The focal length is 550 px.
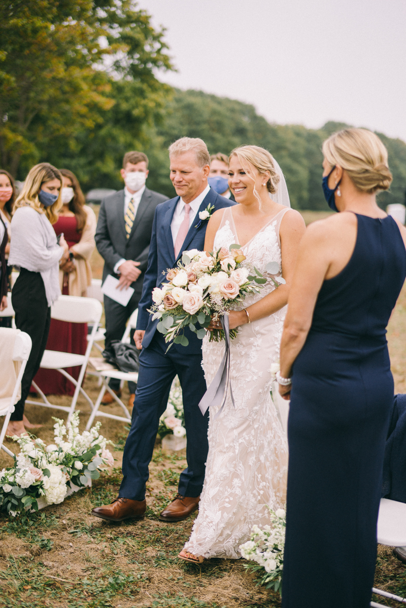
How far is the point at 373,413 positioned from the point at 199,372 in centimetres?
154

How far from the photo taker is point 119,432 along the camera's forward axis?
555 centimetres

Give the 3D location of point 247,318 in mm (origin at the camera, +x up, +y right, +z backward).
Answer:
(-89, 267, -3266)

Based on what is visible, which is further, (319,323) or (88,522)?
(88,522)

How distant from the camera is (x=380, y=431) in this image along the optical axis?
2402mm

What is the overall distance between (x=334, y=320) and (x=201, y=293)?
3.09 feet

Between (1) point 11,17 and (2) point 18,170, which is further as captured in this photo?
(2) point 18,170

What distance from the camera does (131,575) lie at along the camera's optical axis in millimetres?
3162

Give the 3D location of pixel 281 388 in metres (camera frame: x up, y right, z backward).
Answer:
(-0.40, 0.37, -2.57)

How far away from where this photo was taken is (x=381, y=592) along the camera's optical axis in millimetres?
2834

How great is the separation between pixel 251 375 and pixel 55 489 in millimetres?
1664

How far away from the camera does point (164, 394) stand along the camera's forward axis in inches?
150

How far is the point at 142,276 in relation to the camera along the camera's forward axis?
621 centimetres

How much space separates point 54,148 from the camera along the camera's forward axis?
57.3 ft

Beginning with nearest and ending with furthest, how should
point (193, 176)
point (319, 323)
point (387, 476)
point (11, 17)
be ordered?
point (319, 323), point (387, 476), point (193, 176), point (11, 17)

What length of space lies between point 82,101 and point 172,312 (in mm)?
10150

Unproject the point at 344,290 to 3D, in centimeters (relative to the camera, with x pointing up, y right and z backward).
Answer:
(5, 57, -221)

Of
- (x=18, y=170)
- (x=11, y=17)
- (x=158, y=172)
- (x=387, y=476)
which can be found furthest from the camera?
(x=158, y=172)

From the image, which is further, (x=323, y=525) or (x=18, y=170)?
(x=18, y=170)

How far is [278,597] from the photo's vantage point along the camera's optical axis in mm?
3010

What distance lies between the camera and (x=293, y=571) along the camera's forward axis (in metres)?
2.43

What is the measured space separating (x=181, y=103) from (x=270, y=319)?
4778 cm

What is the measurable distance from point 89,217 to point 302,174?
43.3 meters
